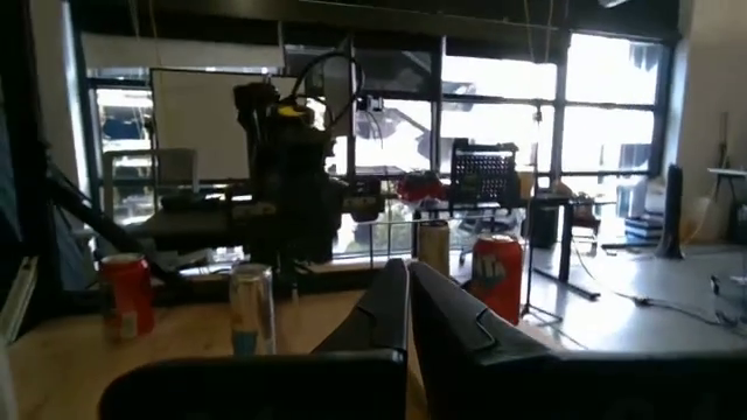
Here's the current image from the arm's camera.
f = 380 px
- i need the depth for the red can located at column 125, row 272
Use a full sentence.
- The estimated depth of the red can located at column 125, row 272 from the camera is 54.4 centimeters.
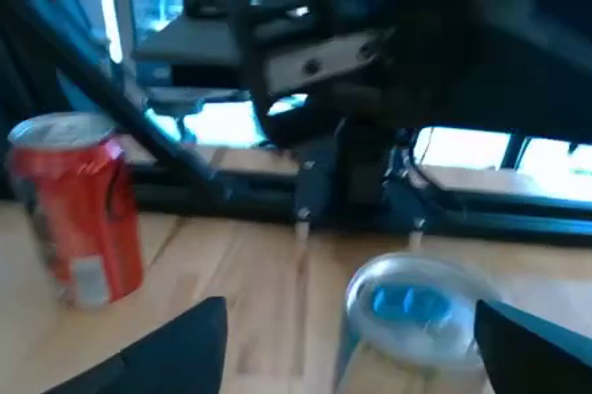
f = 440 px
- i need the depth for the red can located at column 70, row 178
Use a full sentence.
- The estimated depth of the red can located at column 70, row 178 from the camera is 24.8 centimeters.
